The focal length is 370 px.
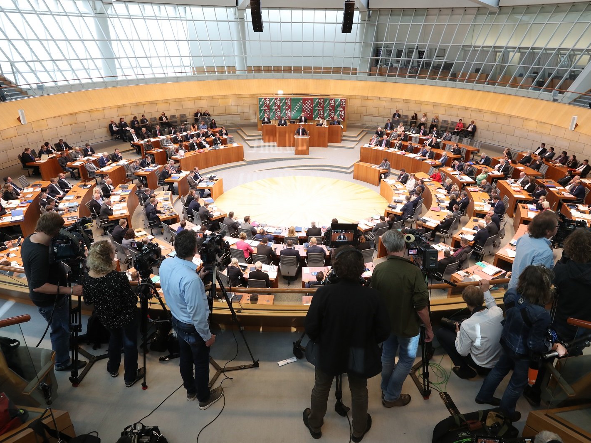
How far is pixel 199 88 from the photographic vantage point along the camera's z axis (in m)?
22.1

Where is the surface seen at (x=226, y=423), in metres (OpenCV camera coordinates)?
(-0.64, 1.89, 3.52)

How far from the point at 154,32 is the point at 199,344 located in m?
23.7

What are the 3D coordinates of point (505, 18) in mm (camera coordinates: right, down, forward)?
(11329, -10951, 19649)

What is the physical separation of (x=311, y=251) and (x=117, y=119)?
1658 centimetres

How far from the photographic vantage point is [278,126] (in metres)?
20.9

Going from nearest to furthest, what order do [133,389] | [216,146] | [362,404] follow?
[362,404], [133,389], [216,146]

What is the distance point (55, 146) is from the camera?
16.1m

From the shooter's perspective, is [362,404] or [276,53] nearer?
[362,404]

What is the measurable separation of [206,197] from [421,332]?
11.6m

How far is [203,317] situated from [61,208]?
9.80 m

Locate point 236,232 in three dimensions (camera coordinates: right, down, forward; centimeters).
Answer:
(-170, 33, 1082)

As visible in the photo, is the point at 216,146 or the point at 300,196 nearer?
the point at 300,196

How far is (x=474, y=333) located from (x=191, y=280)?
2.70 meters

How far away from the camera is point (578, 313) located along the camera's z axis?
3541mm

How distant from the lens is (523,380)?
3272mm

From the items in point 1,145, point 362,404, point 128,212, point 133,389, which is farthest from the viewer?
point 1,145

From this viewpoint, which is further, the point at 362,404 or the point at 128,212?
the point at 128,212

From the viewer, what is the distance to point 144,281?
394 cm

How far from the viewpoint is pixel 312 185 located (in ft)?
53.9

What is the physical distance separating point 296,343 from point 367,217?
9.74 m

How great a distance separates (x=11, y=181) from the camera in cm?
1225

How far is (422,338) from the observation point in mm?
3550
